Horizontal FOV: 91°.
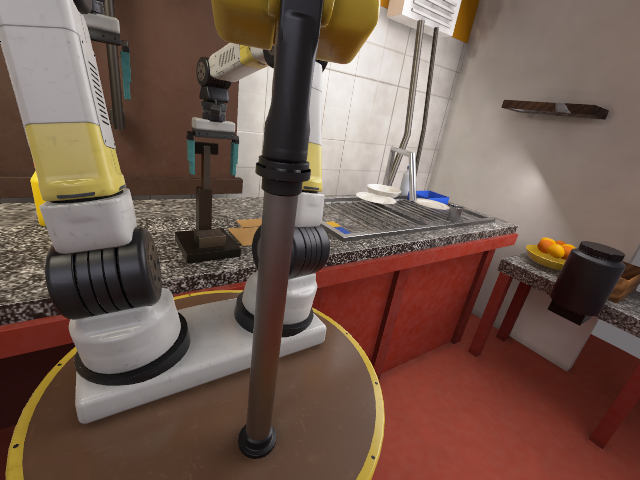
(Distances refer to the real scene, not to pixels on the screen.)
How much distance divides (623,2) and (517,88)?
1.963 ft

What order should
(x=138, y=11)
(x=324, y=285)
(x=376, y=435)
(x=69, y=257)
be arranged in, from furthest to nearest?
(x=138, y=11) → (x=324, y=285) → (x=376, y=435) → (x=69, y=257)

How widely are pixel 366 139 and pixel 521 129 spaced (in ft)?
3.502

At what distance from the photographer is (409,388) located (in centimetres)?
177.9

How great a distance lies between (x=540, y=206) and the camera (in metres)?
2.139

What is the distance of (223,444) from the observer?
0.458 m

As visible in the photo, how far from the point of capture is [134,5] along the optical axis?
1.223 meters

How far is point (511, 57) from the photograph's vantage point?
2.194m

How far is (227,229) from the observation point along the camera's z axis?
1197mm

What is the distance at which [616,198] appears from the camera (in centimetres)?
181.9

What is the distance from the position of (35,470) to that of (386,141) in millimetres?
2385

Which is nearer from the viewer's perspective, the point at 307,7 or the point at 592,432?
the point at 307,7

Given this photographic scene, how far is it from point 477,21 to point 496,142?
922 mm

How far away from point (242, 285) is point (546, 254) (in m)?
1.993

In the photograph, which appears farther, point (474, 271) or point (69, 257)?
point (474, 271)

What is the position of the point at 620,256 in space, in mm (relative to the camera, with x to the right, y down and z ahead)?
(1281, 70, 1345)

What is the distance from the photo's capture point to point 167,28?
1.305 metres

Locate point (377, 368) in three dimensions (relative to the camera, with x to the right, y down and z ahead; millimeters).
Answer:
(317, 708, 1738)

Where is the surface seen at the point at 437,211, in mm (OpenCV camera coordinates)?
(720, -175, 1934)

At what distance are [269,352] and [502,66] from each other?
2684mm

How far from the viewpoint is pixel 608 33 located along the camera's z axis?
177.8cm

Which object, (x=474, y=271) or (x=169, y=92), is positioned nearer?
(x=169, y=92)

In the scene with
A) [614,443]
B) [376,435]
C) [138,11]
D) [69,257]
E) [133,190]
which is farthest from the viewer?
[614,443]
